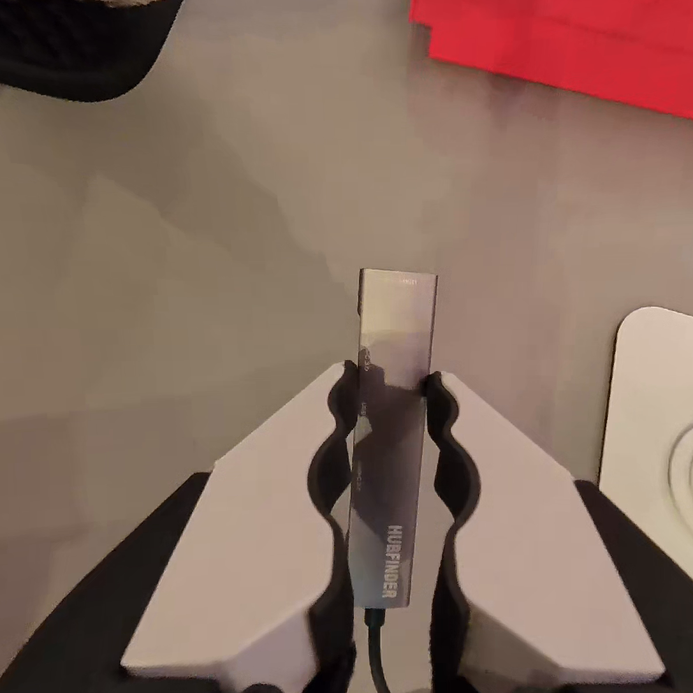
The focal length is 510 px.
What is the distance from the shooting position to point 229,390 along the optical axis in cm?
31.7

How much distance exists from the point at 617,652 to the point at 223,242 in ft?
1.112

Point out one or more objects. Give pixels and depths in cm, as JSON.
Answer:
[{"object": "grey hub", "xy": [395, 410], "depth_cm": 15.0}]

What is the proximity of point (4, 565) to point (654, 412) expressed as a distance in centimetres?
38.8

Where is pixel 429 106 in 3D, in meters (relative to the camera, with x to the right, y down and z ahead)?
(0.066, -0.173, 0.414)

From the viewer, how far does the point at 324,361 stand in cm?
32.6

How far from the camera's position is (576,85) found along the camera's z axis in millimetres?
418

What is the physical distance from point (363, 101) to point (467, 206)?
0.371ft

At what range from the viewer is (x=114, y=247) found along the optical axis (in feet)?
1.167

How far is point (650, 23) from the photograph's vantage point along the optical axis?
0.361 m

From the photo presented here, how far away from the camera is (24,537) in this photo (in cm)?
28.0

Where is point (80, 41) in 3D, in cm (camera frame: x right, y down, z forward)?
(-17.4, -19.6, 40.2)

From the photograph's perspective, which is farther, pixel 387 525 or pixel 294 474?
pixel 387 525

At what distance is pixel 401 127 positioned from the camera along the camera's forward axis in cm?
40.5

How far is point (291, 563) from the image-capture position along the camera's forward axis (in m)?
0.073

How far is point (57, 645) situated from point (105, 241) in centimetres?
33.0
